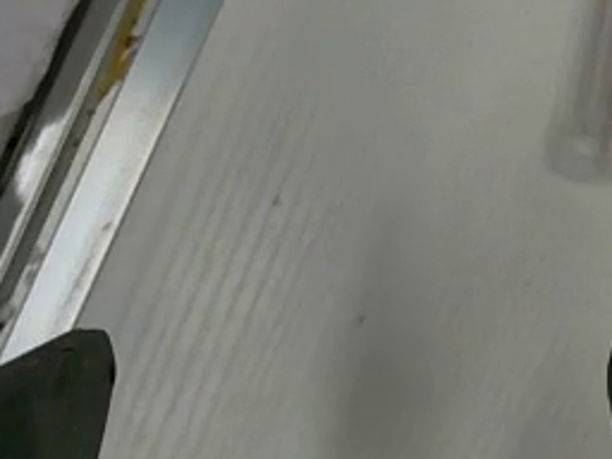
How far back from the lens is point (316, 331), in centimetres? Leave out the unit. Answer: 24.5
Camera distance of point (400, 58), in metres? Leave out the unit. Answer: 0.247
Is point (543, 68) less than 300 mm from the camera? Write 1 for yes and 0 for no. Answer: 1
